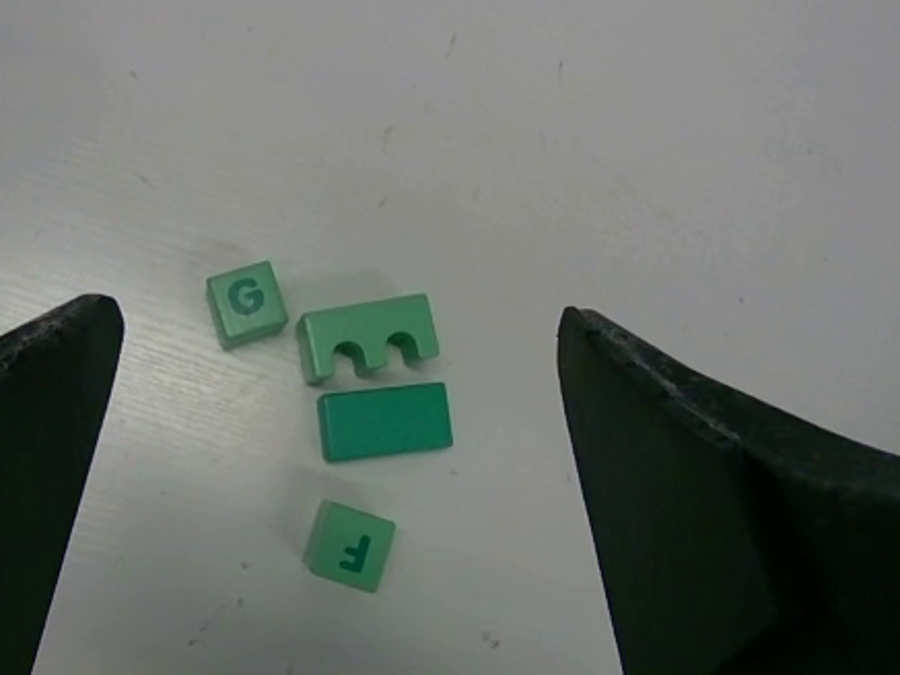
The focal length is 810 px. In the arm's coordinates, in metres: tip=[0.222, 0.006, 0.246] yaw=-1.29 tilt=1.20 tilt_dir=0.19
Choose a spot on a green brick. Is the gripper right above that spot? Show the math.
Green brick: at (351, 542)
Spot straight below the gripper: (241, 418)
Error right in the image: about 0.046 m
Error up in the image: about -0.052 m
Image right, in the arm's axes = (cos(yaw), sin(yaw)) = (cos(-1.29), sin(-1.29)) = (0.277, -0.961)
Image up, in the arm's axes = (-sin(yaw), cos(yaw)) = (0.961, 0.277)
Move = error right * image right + error up * image up = 0.046 * (0.277, -0.961) + (-0.052) * (0.961, 0.277) = (-0.037, -0.059) m
Goal = tip + move = (0.222, 0.006) + (-0.037, -0.059) = (0.185, -0.053) m
Distance to move = sqrt((-0.037)^2 + (-0.059)^2) = 0.070 m
Lined up (within 0.02 m)? 0.070 >= 0.02, so no
